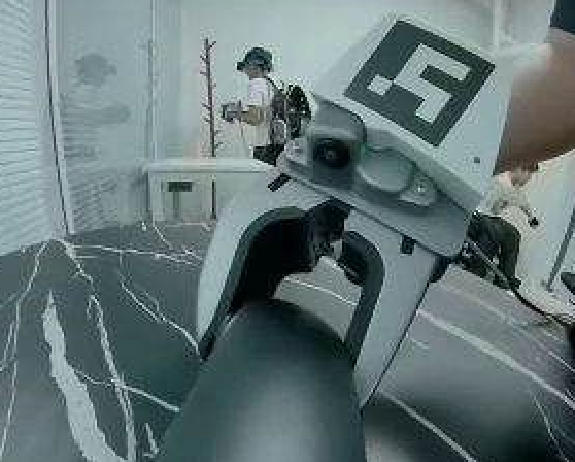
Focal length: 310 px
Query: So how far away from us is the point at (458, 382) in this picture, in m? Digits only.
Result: 0.206
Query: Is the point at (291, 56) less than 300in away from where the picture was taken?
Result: Yes.
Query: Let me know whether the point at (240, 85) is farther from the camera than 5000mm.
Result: No.
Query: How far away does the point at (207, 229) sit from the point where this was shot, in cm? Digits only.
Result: 53.0
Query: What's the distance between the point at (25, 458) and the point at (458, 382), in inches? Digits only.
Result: 11.1
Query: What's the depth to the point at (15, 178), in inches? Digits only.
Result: 20.3
